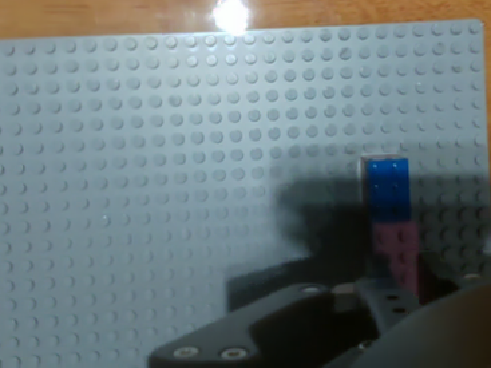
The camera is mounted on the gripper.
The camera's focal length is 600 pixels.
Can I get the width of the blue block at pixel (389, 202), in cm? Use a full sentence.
The true width of the blue block at pixel (389, 202) is 1.5 cm.
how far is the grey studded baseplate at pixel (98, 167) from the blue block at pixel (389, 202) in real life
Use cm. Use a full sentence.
Taking depth into account, the blue block at pixel (389, 202) and the grey studded baseplate at pixel (98, 167) are 11.9 cm apart.
